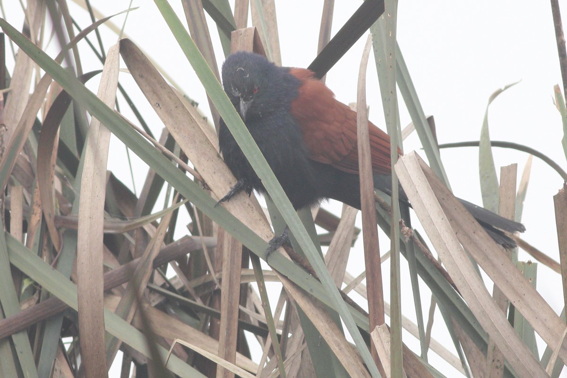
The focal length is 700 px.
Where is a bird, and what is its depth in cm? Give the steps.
Pixel: (309, 141)
Opposite edges: (223, 85), (508, 248)
Size in pixels = sqrt((508 - 223)**2 + (248 - 85)**2) = 328 px
True size ~ 38.0 cm
Distance = focal length * true size / size in pixels = 700 * 38.0 / 328 = 81.1 cm
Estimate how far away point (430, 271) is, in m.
0.632
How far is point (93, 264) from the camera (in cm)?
55.6
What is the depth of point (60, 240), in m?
0.697
